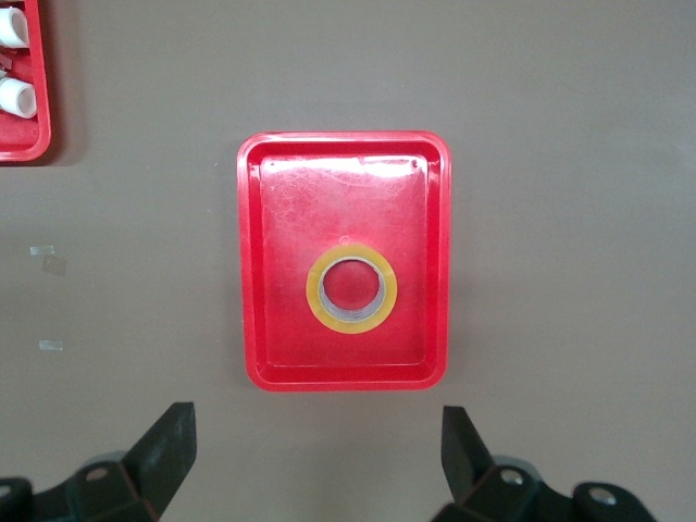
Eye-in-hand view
**Tell me how far into the scene the tape at (x=351, y=289) sits, measured from the camera. Report lengths in centimetres.**
56.4

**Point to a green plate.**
Green plate not found.

